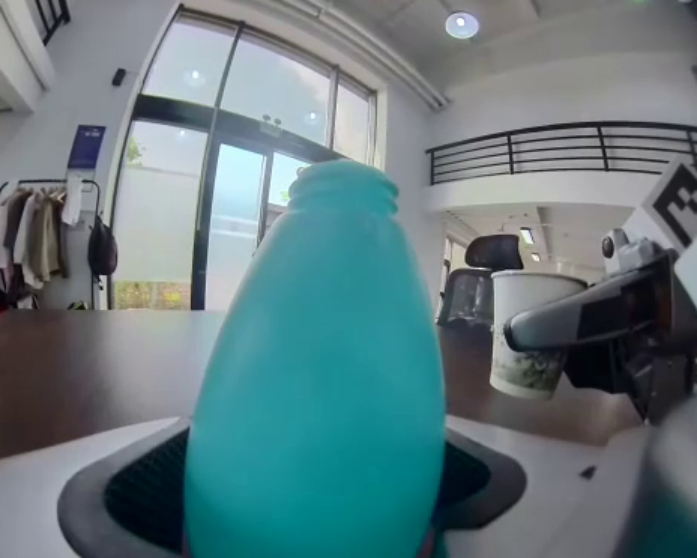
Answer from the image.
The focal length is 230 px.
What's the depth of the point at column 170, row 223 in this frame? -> Somewhere near 1.87 m.
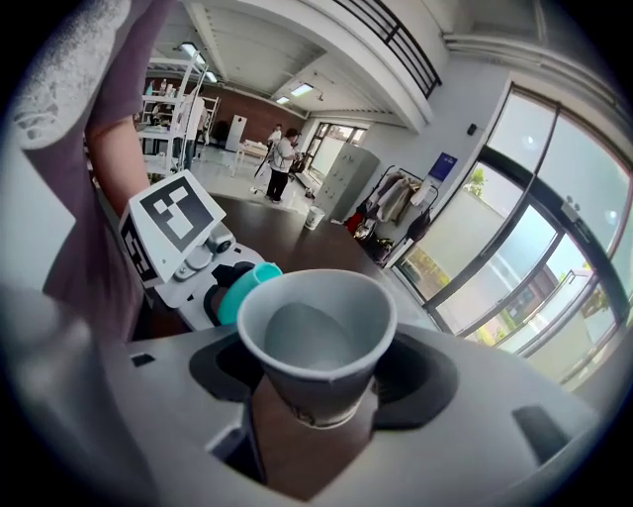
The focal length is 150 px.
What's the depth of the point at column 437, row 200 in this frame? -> Somewhere near 1.79 m.
